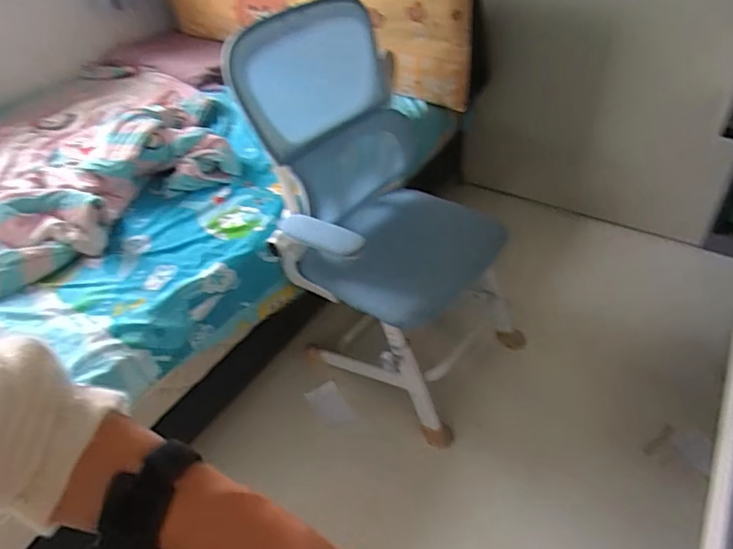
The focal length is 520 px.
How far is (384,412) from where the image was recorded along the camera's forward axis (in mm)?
1560

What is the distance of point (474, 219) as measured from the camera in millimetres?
1492

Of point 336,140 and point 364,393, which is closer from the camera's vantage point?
point 336,140

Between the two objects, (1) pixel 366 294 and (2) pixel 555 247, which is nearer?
(1) pixel 366 294

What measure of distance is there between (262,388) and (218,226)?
1.697 ft

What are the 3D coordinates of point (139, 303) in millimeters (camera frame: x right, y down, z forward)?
(-508, 63, 1198)

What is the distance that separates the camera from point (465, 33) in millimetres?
1687

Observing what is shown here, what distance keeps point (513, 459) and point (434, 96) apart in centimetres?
122.8

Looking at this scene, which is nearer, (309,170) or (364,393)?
(309,170)

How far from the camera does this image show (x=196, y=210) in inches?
57.08

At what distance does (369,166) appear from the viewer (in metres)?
1.403

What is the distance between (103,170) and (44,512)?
1.301m

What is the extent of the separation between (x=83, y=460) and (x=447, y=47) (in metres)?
1.698

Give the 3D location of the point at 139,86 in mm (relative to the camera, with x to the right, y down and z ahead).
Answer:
(-926, -776, 2122)

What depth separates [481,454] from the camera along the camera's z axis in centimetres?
149.5

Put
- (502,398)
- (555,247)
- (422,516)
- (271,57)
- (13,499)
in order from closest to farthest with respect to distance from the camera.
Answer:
(13,499) < (271,57) < (422,516) < (502,398) < (555,247)

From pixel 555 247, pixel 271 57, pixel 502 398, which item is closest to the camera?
pixel 271 57

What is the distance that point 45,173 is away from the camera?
1430mm

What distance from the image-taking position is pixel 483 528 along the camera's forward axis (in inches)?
53.85

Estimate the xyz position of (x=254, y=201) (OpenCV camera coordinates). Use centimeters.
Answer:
(-31.3, -20.8, 146.5)

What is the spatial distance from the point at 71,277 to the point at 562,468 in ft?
4.403

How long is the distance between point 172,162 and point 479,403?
45.61 inches

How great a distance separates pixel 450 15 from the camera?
165.5cm
